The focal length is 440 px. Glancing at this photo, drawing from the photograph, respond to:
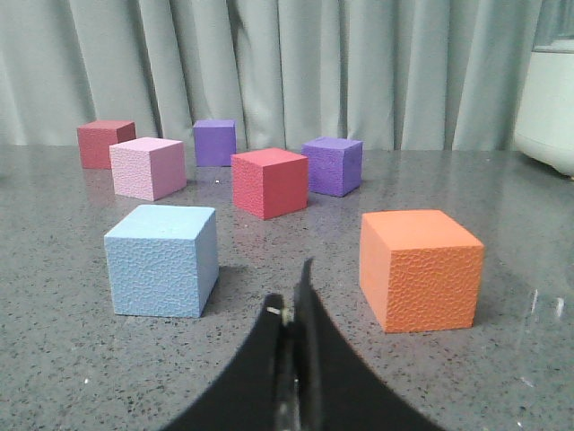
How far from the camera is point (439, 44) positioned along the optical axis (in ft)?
2.30

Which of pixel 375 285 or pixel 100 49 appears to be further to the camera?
pixel 100 49

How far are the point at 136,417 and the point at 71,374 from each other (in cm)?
5.5

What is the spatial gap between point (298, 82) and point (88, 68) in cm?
34.4

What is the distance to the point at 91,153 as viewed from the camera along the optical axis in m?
0.64

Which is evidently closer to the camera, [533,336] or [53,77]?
[533,336]

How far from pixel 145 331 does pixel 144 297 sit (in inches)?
0.90

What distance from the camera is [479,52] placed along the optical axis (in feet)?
2.30

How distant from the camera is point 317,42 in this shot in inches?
28.39

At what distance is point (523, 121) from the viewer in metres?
0.65

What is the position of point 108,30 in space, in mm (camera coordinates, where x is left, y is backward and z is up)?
(279, -707, 277)

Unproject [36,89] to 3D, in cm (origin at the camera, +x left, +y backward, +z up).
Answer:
(42.1, -75.7, 19.7)

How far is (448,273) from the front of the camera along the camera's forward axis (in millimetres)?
273

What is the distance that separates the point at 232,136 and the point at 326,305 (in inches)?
15.31

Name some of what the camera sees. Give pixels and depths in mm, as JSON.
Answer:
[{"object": "orange cube", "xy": [420, 268], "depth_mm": 269}]

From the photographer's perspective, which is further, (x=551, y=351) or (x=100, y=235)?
(x=100, y=235)

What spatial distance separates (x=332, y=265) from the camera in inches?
14.60

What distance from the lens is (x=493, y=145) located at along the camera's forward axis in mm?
765
